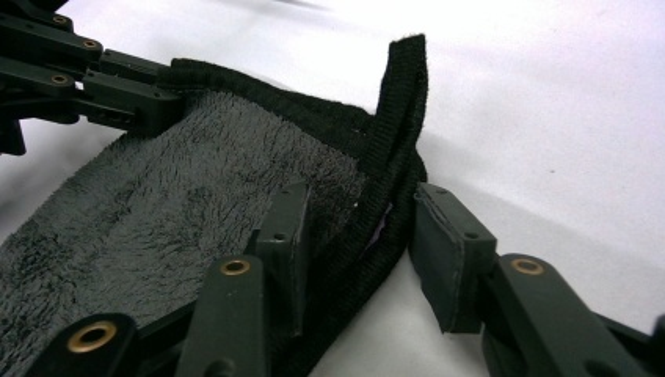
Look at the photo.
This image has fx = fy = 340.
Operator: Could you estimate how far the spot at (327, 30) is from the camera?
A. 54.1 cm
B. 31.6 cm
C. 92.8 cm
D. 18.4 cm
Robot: D.
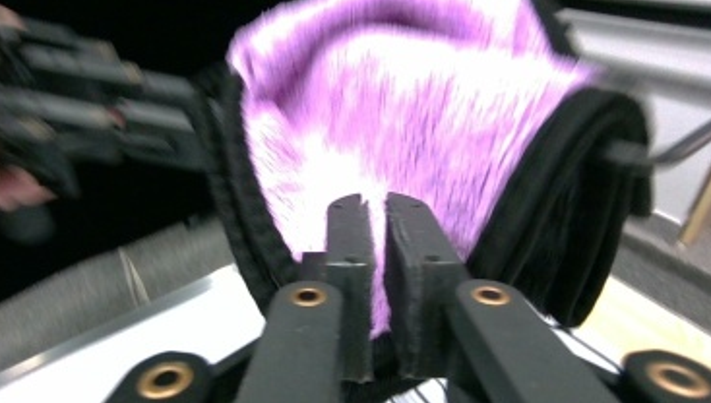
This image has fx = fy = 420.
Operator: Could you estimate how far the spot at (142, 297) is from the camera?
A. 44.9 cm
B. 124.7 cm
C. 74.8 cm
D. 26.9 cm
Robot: B.
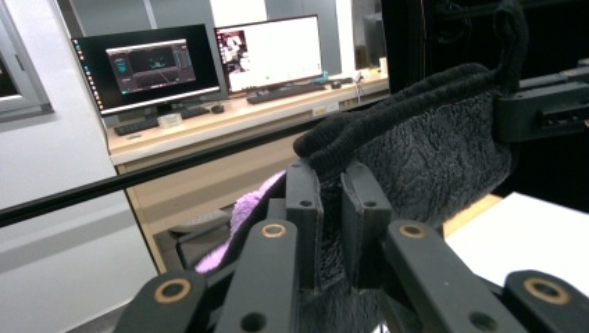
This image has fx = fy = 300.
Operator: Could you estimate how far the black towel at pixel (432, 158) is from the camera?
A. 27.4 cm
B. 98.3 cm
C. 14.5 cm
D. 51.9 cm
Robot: C.
